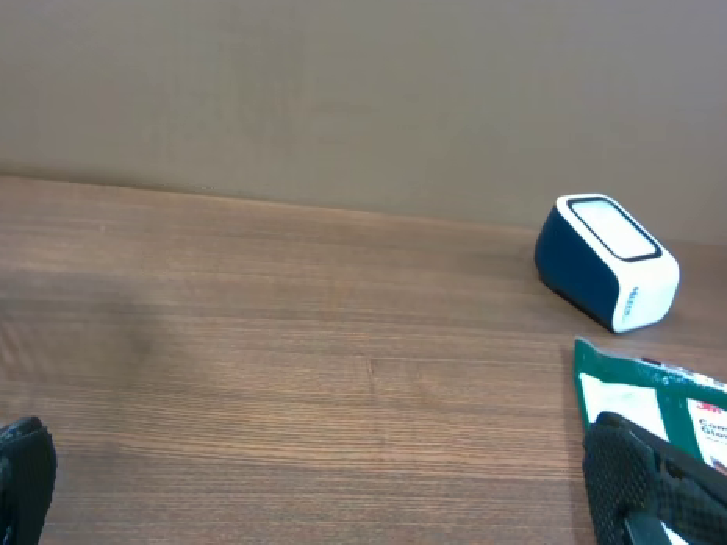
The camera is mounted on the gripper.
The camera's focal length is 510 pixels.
### how much left or right till im lined up with the green package seen at (694,417)
a. 26cm to the left b. 26cm to the right
b

### What's the depth of the green package seen at (694,417) in this frame?
a. 22cm b. 35cm
b

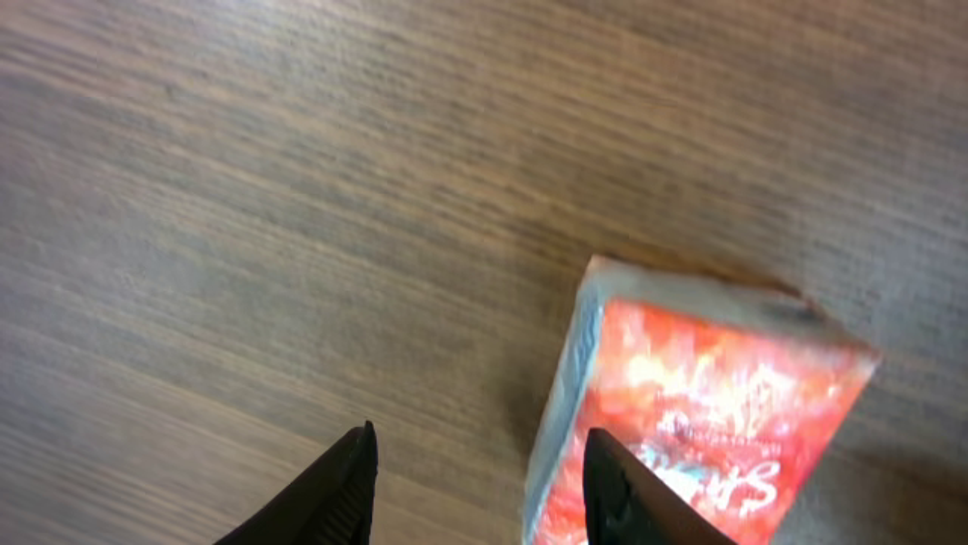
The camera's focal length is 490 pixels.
### how much left or right till im lined up with the small red carton seen at (699,407)
a. 4cm to the left b. 4cm to the right
b

### What's the depth of the small red carton seen at (699,407) in this frame?
a. 5cm b. 10cm
b

